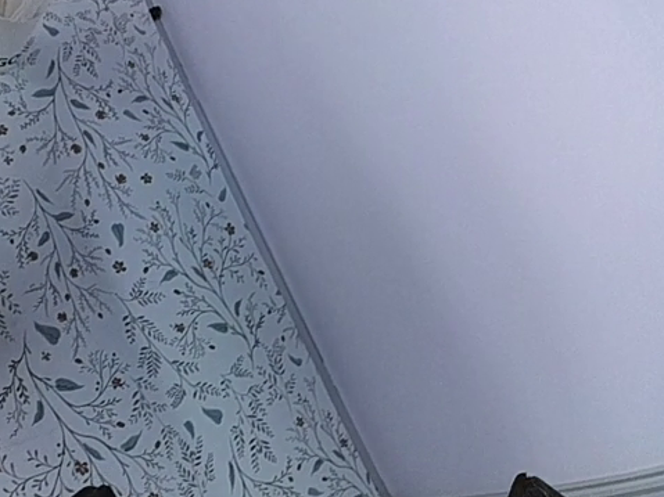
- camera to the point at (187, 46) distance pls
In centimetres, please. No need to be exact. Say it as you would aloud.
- Seventy-four centimetres.
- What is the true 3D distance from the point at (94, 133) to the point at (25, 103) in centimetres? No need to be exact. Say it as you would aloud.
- Eleven centimetres.
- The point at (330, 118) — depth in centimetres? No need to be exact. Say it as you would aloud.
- Sixty-two centimetres.
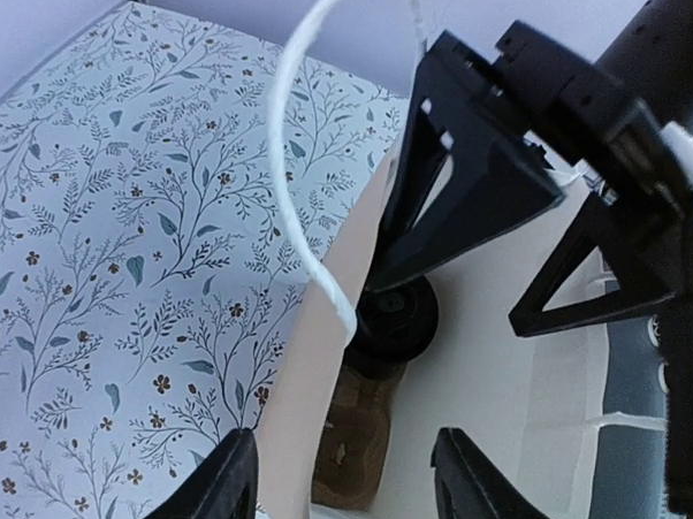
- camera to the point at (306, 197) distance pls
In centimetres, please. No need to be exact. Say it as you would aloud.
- Forty-seven centimetres.
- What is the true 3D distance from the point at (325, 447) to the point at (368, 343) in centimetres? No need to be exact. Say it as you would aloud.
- Fourteen centimetres.
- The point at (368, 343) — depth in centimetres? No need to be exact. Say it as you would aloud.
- Twenty-seven centimetres.
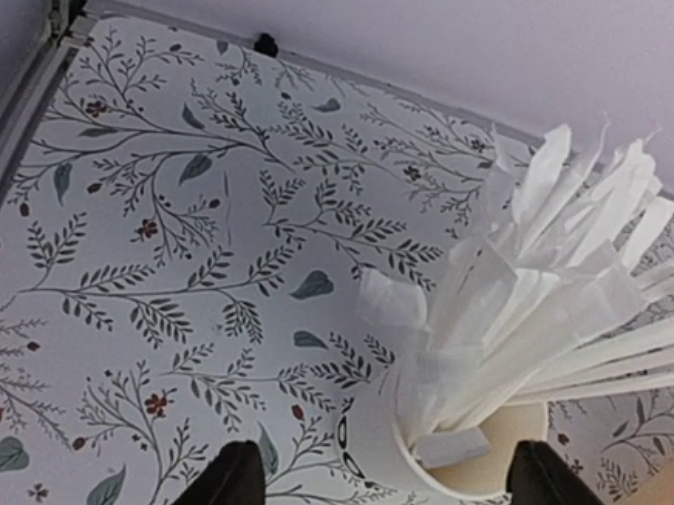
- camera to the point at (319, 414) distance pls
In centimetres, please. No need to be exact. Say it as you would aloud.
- Thirty-two centimetres.
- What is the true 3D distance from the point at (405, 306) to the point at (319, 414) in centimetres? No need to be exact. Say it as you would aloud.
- Twenty centimetres.
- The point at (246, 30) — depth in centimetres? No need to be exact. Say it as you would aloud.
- Forty-five centimetres.
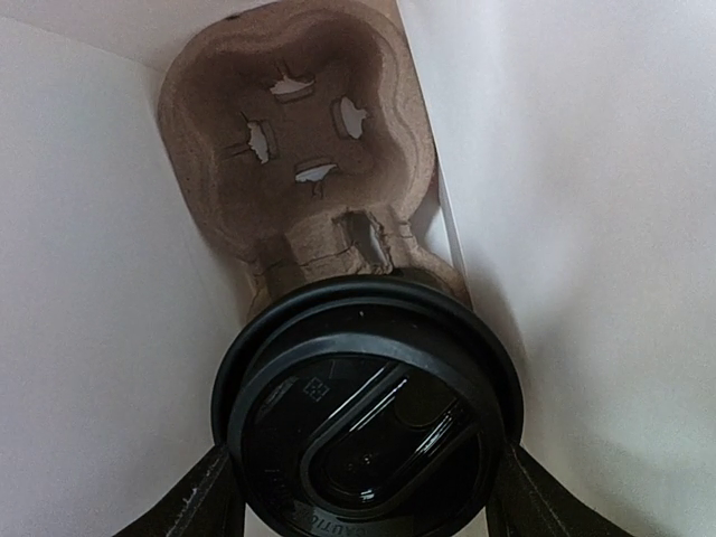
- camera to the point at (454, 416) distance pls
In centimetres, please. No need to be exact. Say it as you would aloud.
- Eight centimetres.
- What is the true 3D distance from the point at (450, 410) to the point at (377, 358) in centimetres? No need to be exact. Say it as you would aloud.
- Two centimetres.
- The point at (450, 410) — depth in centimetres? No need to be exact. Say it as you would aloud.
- Eight centimetres.
